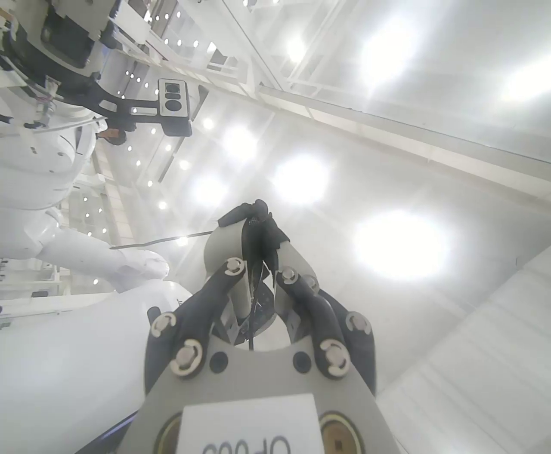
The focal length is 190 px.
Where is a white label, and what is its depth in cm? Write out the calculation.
Pixel: (270, 424)
Edges: (181, 424), (318, 424)
Size in pixels = 318 - 181 = 137 px
Actual size ~ 3.4 cm
Distance = focal length * actual size / size in pixels = 190 * 3.4 / 137 = 4.7 cm
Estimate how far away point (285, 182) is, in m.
4.58
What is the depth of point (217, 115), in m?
5.55
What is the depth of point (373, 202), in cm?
401.5
